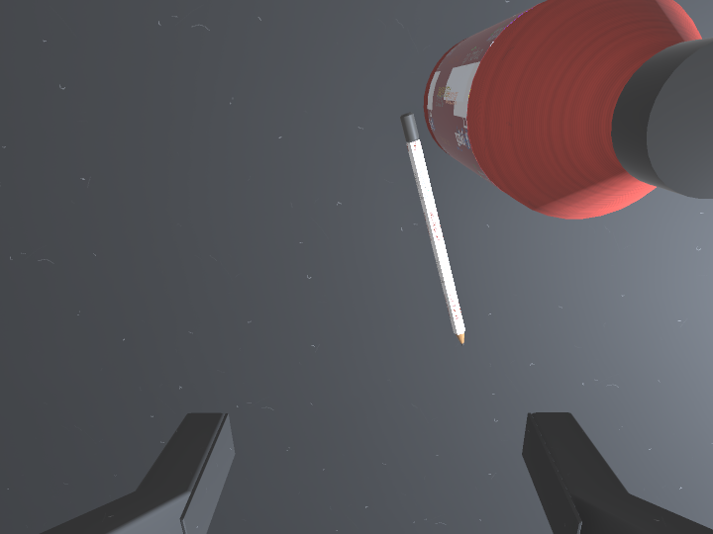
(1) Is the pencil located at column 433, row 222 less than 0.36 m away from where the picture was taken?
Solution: Yes.
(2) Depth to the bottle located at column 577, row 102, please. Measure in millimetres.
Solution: About 110 mm.
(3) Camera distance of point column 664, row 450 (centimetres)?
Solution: About 33.4 cm.
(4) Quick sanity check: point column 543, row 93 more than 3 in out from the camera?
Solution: Yes.
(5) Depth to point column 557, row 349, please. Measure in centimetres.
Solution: About 30.4 cm.
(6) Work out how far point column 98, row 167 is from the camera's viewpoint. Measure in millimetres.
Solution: About 261 mm.
